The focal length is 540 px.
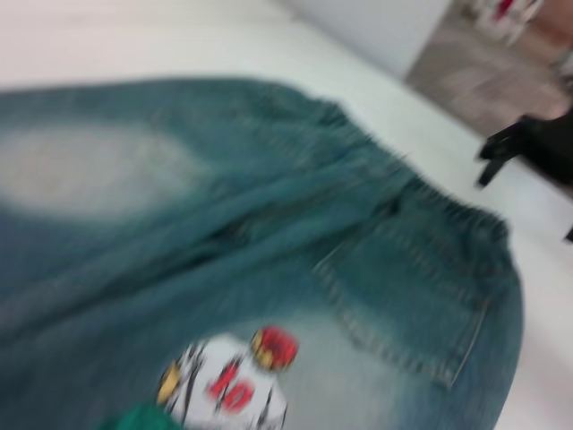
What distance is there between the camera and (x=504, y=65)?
4673 mm

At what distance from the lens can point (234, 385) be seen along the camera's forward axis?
0.887 feet

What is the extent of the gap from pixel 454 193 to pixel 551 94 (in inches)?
183.16

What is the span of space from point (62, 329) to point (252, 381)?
0.097 meters

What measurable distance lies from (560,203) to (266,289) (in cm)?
57.5

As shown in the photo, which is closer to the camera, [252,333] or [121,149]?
[252,333]

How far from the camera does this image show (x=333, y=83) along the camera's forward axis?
72.7 cm

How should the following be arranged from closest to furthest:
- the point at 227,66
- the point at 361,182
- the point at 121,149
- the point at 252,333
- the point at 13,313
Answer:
the point at 13,313 < the point at 252,333 < the point at 121,149 < the point at 361,182 < the point at 227,66

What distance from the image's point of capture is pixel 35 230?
290 millimetres

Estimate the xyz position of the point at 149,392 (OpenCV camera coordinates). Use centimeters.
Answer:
(-5.9, 7.9, 24.7)

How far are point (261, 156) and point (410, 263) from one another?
0.151 m

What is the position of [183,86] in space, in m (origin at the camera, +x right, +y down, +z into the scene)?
(-0.088, -0.120, 0.497)

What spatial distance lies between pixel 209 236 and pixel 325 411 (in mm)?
116

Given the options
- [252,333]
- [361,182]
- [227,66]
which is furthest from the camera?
[227,66]

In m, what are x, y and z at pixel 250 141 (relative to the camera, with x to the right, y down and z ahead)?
(-0.026, -0.066, 0.474)

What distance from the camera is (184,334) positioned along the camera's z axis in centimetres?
27.7

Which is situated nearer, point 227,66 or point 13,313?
point 13,313

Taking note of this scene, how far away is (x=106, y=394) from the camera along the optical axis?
0.236 meters

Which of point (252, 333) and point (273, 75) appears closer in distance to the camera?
point (252, 333)

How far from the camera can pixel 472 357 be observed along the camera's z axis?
1.190ft

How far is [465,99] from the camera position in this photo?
3294 mm

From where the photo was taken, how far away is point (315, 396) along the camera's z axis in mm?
289

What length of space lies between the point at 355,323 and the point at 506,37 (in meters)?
6.017
